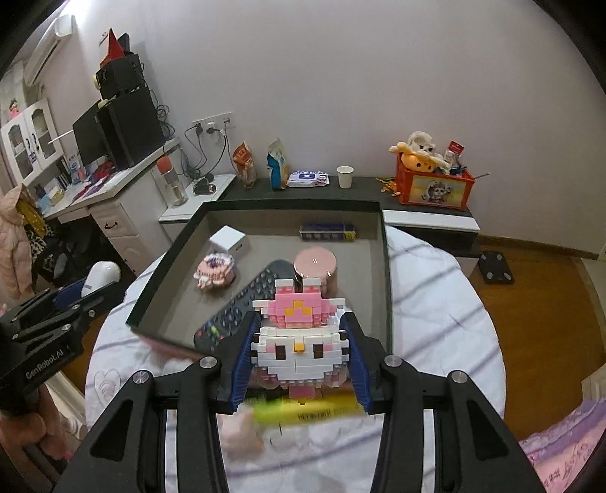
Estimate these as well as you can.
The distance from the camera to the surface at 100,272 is 13.9 cm.
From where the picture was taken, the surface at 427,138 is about 69.4 cm away.
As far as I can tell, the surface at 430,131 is 84.0 cm from the camera.
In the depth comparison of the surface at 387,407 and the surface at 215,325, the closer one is the surface at 387,407.
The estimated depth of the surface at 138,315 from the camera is 22.9 cm.
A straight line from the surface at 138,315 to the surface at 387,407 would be 28.0 cm long.
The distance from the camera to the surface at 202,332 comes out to 24.4 cm.
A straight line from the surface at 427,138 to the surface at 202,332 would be 91.7 cm long.
